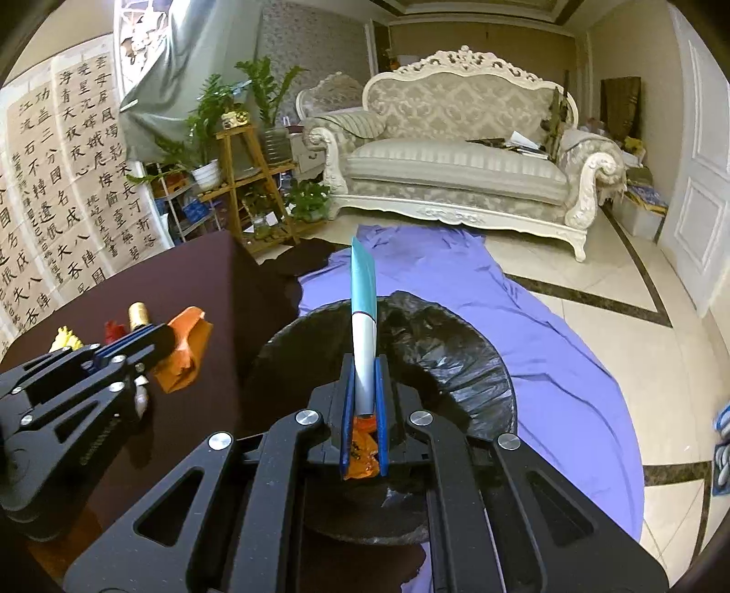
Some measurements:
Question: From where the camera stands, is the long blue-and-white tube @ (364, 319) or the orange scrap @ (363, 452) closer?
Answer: orange scrap

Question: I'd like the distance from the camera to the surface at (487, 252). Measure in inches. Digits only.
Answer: 53.1

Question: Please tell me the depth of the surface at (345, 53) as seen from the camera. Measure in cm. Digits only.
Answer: 293.5

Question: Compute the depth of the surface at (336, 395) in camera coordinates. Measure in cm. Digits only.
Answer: 9.3

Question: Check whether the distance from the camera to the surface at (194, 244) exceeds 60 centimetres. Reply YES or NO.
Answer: NO.

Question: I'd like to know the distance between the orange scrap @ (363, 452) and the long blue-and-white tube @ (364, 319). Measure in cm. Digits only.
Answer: 5.8

